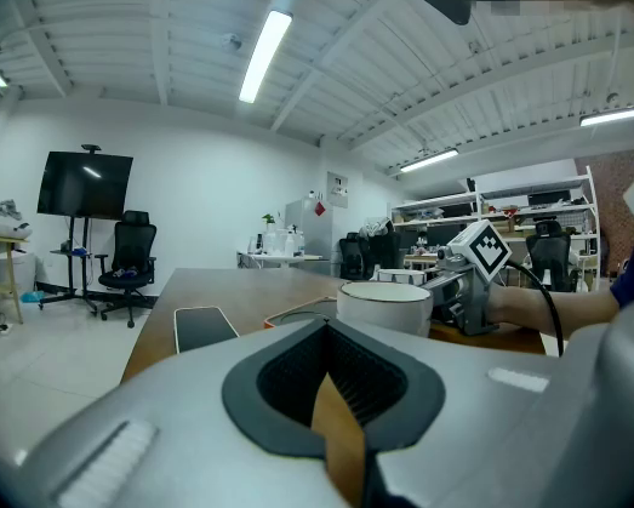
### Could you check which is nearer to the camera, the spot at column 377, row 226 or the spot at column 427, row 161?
spot at column 377, row 226

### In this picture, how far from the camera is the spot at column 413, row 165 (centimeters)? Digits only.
300

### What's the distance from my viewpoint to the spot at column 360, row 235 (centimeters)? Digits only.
202

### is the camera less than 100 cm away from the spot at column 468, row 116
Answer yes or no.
no

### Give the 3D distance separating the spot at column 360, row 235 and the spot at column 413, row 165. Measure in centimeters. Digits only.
224

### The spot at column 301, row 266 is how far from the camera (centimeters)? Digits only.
233

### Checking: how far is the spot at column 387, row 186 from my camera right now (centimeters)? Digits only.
398

